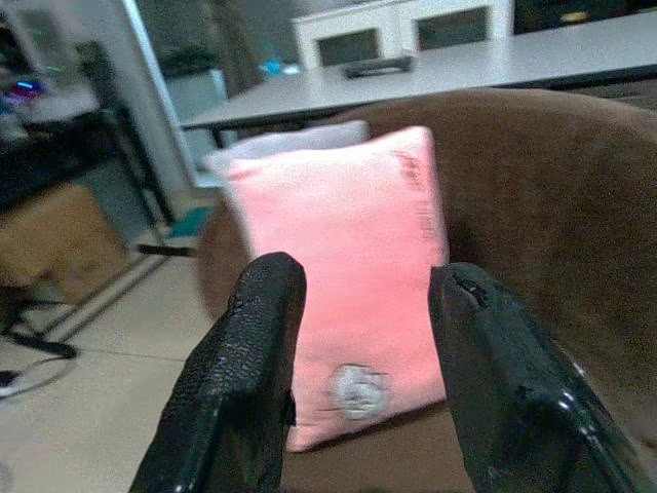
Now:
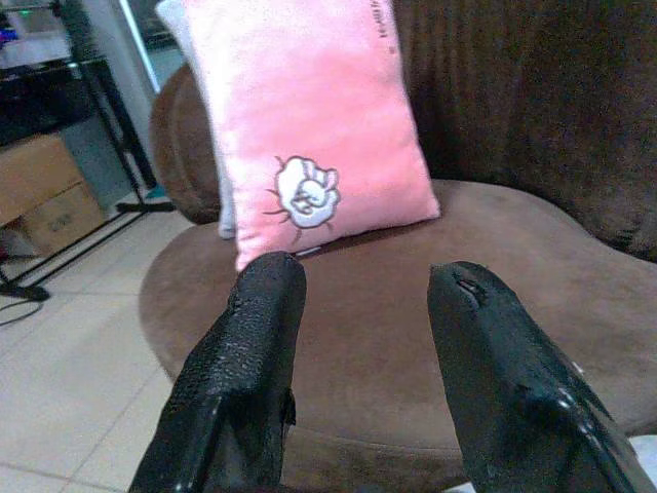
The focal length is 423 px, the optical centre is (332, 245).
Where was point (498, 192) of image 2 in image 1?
hidden
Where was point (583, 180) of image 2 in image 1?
[613, 369]
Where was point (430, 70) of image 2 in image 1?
[466, 214]
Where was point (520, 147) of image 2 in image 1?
[551, 306]
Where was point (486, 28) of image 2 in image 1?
[521, 191]
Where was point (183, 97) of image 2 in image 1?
[227, 239]
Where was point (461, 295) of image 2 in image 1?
on the gripper
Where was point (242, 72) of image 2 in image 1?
hidden
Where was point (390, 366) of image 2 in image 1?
out of view
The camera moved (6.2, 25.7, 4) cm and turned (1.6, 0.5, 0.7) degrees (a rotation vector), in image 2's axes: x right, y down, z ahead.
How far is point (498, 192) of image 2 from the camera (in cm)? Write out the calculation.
In image 1: hidden, so can't triangulate
Depth ≈ 65.0 cm
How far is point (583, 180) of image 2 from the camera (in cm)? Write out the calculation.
In image 1: (613, 369)
Lens distortion: small
Corrected for the turn = (613, 369) rotated by (-1.6, -0.5, -0.7) degrees = (612, 378)
Parallax in y = 378 − 180 = 198 px
Pixels from centre = 378 − 245 = 133 px
Depth = (focal length × move down − pixels from centre × move ahead) / parallax = (423 × 25.7 − 133 × 4) / 198 = (10871.1 − 532) / 198 = 10339.1 / 198 = 52.2 cm
